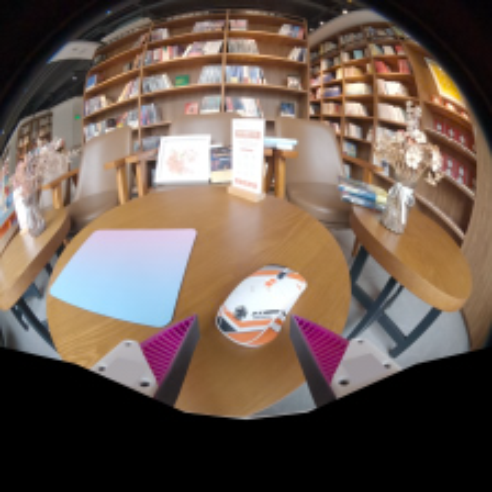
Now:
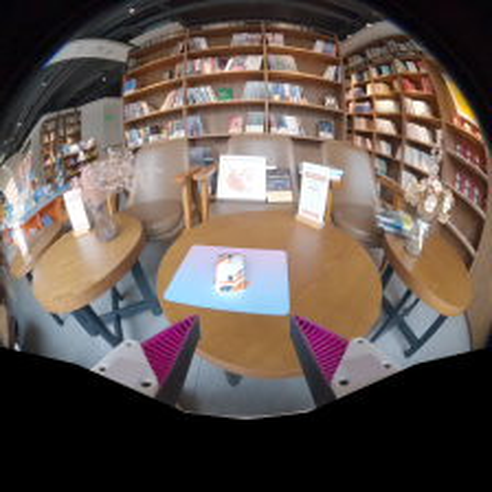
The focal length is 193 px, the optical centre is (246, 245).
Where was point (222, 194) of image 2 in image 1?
[162, 178]
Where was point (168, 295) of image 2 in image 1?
[53, 289]
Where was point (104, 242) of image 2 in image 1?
[35, 237]
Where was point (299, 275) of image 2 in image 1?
[208, 262]
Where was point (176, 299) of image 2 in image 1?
[57, 295]
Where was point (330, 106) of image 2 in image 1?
[293, 87]
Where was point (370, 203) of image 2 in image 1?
[335, 181]
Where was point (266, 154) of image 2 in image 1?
[212, 132]
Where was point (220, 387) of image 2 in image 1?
hidden
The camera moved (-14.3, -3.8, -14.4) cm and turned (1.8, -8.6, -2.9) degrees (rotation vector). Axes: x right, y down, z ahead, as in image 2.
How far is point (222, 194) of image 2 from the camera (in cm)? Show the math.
In image 1: (162, 178)
Lens distortion: too large to triangulate
Depth ≈ 109.9 cm
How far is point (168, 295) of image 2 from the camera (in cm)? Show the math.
In image 1: (53, 289)
Lens distortion: too large to triangulate
Depth ≈ 38.1 cm
